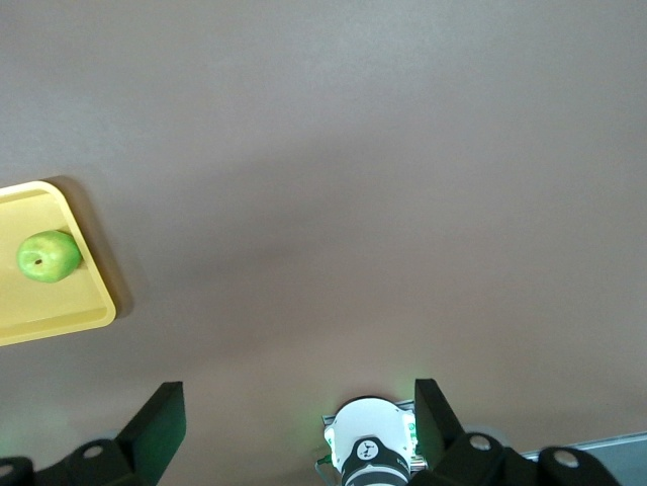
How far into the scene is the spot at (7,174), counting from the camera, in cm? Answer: Approx. 61.5 centimeters.
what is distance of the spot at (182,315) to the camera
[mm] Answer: Approx. 710 millimeters.
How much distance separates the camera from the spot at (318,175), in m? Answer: Approx. 0.609 meters.
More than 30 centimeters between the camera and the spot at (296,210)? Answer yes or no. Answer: Yes.
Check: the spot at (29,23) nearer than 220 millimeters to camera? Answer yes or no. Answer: No.
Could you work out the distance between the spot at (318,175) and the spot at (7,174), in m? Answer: Approx. 0.495 meters.
